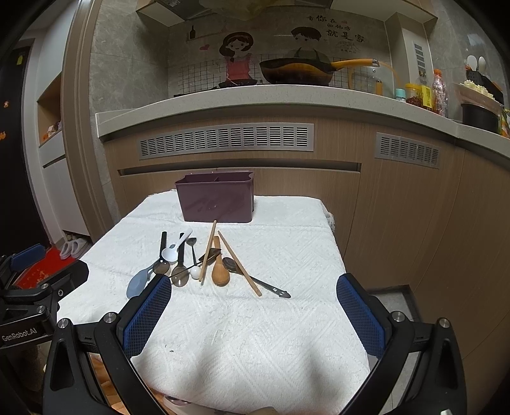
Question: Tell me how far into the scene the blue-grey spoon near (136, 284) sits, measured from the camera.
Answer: The camera is 27.8 cm from the blue-grey spoon near (136, 284).

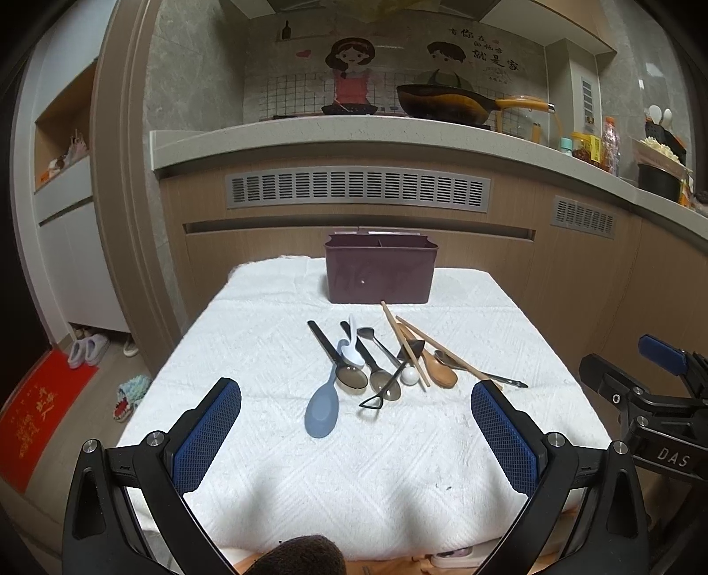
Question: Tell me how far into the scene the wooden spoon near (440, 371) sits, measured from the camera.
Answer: The camera is 32.0 cm from the wooden spoon near (440, 371).

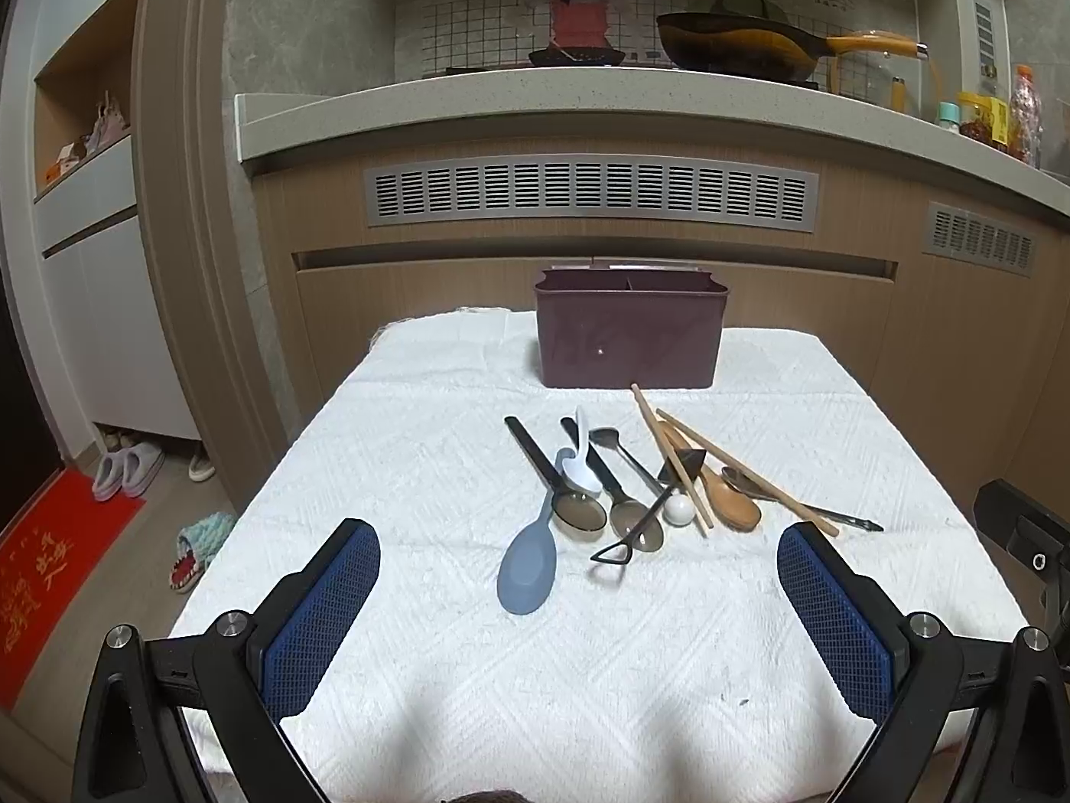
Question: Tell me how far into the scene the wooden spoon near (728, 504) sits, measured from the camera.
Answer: The camera is 32.0 cm from the wooden spoon near (728, 504).

